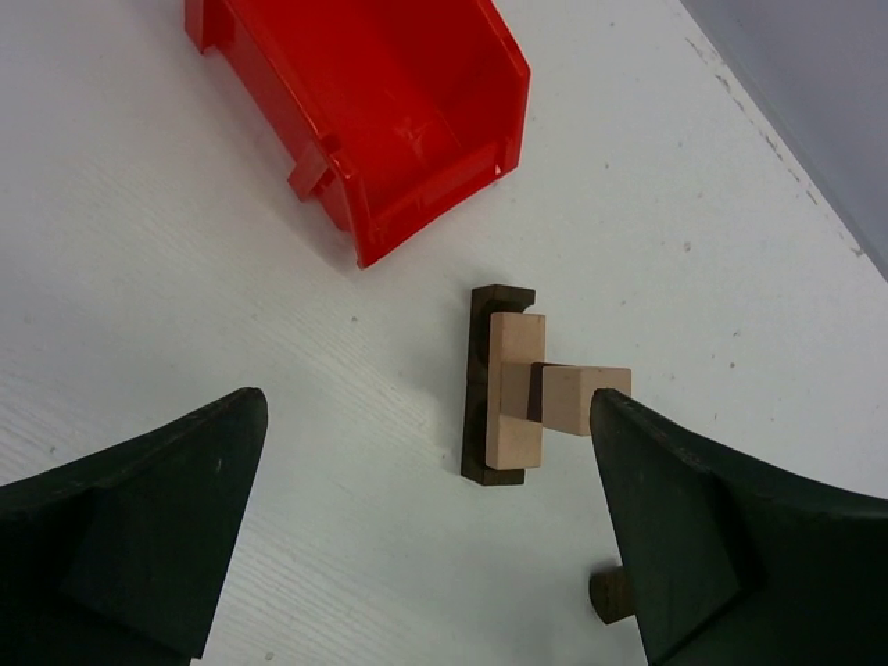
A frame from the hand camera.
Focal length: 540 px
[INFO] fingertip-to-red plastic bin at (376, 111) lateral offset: 3.6 cm to the left
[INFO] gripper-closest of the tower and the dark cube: the tower
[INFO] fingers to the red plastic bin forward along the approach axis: 24.0 cm
